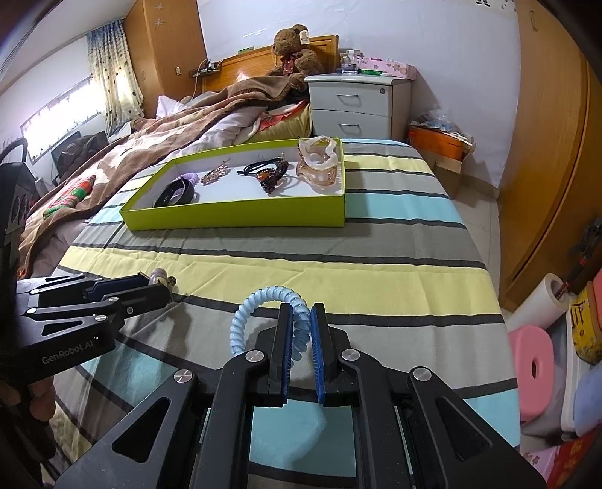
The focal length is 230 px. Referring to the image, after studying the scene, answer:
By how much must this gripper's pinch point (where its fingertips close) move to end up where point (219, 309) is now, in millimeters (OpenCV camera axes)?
(-60, 5, 32)

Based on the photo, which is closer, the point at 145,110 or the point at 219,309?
the point at 219,309

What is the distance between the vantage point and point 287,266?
0.182 meters

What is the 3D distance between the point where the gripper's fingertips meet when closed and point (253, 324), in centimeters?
4.0

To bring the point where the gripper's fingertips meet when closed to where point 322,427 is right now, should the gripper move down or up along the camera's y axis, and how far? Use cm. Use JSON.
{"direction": "down", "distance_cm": 5.9}

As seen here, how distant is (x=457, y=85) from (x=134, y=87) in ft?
9.695

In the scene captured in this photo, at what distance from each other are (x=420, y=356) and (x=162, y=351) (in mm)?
177

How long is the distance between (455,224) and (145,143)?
1.315 metres

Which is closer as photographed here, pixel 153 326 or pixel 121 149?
pixel 153 326

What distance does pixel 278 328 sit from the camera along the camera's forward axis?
3.78 inches

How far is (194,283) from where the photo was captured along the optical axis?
0.181 m

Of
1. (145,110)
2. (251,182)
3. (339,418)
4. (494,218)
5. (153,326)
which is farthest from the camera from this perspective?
(145,110)

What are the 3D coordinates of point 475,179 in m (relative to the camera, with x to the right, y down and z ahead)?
(1.032, -0.432, 1.023)

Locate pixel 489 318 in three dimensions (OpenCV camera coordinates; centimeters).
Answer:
(13.9, 4.8, 12.2)

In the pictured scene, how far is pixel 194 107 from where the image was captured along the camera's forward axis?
1.146m

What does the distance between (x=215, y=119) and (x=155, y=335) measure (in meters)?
0.856

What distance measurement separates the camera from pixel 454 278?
5.96 inches

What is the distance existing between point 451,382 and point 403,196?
193 mm

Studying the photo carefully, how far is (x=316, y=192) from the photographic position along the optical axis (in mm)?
248

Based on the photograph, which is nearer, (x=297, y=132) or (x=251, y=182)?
(x=251, y=182)

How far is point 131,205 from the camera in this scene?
0.252m

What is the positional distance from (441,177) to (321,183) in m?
1.052

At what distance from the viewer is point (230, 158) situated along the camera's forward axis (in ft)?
1.054

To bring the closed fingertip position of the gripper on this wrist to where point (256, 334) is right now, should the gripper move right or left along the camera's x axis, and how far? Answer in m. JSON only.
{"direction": "left", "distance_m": 0.030}

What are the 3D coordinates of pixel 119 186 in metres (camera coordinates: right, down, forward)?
(-0.539, -0.197, 0.517)

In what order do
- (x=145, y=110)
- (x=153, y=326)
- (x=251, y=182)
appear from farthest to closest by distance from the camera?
1. (x=145, y=110)
2. (x=251, y=182)
3. (x=153, y=326)

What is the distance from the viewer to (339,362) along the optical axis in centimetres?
7.5
